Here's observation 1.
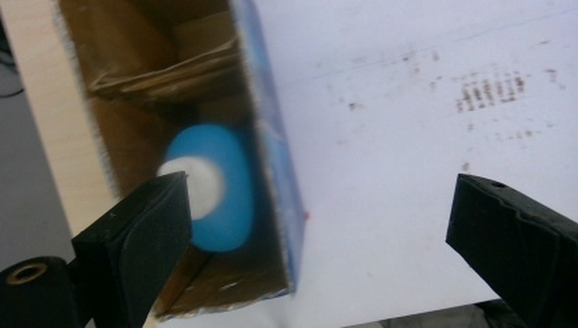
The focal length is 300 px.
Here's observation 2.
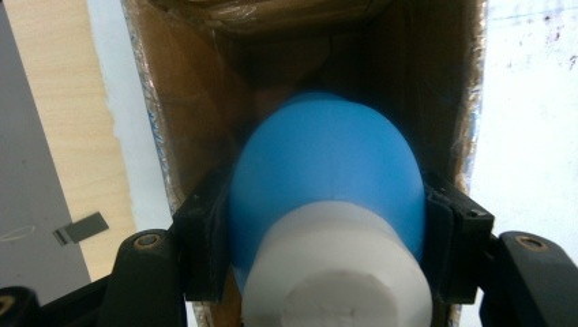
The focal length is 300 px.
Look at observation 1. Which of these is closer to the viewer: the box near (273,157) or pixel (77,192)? The box near (273,157) is closest.
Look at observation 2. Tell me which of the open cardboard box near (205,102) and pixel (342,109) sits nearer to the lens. Pixel (342,109) is nearer.
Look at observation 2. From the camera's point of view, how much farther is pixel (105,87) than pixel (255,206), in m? About 0.187 metres further away.
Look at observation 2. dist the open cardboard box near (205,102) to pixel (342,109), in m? About 0.072 metres apart.
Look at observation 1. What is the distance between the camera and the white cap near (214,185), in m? It's roughly 0.155 metres from the lens.
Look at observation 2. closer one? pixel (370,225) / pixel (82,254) Pixel (370,225) is closer.
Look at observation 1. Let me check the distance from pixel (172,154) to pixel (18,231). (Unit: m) approx 1.350 metres
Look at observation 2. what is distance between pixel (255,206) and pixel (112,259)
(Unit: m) Straight line: 0.318 metres.
